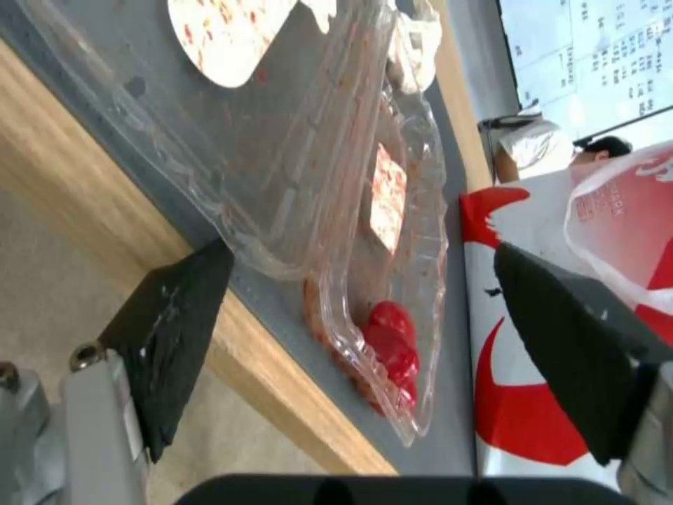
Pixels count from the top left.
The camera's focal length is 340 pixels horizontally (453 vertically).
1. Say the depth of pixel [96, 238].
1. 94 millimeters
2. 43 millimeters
1. 94 millimeters
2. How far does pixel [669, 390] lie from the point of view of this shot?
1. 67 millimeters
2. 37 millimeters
1. 67 millimeters
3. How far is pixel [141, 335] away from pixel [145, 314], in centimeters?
0.6 centimeters
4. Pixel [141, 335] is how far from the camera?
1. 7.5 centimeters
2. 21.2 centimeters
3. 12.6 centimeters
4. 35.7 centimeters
1. 7.5 centimeters
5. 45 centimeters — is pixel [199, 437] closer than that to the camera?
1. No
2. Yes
1. No
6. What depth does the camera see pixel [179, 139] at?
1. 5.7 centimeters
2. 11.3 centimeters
2. 11.3 centimeters
